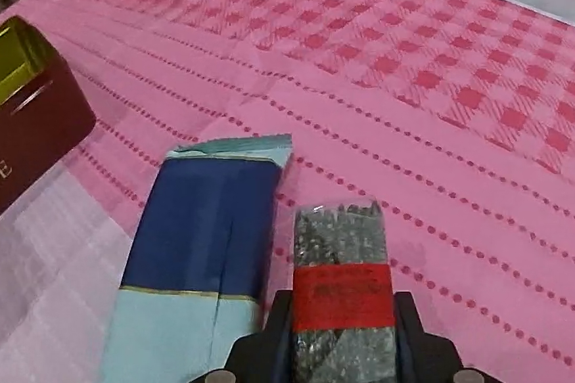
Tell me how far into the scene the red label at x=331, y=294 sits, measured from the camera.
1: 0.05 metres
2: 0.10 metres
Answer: 2: 0.10 metres
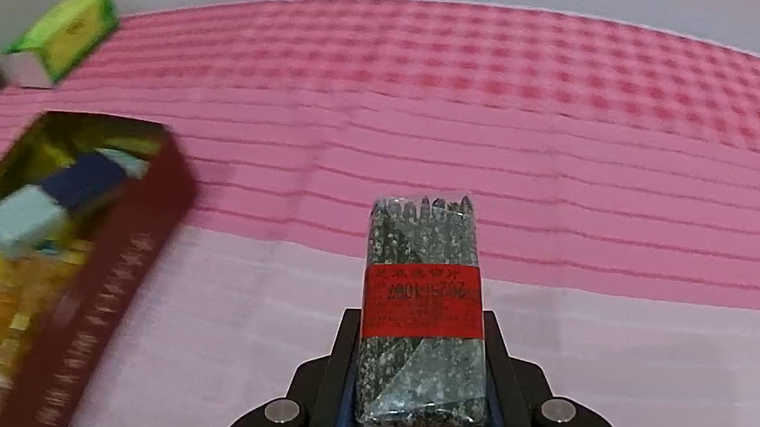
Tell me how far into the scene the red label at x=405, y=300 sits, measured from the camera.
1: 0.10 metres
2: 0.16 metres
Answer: 1: 0.10 metres
